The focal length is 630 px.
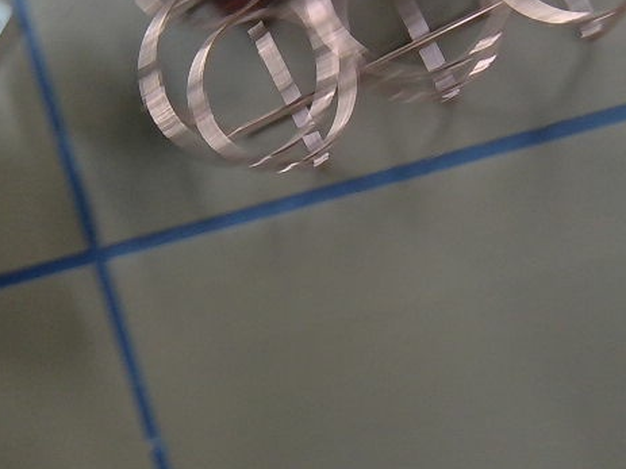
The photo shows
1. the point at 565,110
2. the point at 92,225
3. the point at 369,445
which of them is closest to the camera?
the point at 565,110

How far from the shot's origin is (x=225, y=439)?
42.0cm

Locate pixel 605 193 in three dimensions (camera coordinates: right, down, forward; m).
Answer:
(0.171, -0.024, 0.363)

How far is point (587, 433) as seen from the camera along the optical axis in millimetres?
374

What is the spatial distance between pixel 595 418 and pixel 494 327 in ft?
0.27

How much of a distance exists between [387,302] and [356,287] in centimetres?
2.2

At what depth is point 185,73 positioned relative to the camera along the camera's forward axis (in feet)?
1.34

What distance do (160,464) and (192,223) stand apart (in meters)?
0.17

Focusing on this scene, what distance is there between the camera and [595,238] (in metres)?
0.37

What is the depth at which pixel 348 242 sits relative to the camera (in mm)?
395

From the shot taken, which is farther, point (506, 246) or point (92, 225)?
point (92, 225)

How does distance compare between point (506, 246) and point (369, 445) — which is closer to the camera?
point (506, 246)

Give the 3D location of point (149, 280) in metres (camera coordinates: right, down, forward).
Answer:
(-0.109, 0.031, 0.423)

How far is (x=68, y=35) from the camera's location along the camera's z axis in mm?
424

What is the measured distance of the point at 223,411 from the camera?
16.50 inches

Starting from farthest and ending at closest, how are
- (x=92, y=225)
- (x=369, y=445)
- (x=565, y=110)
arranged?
(x=92, y=225) > (x=369, y=445) > (x=565, y=110)

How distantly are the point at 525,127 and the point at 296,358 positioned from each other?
0.20m

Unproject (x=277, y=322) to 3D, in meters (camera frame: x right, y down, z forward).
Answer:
(-0.023, 0.057, 0.408)

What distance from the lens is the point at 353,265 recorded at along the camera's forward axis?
396 mm

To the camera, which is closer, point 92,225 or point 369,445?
point 369,445

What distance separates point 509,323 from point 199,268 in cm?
20.0

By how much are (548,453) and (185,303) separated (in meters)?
0.25

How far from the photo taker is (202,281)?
16.38 inches
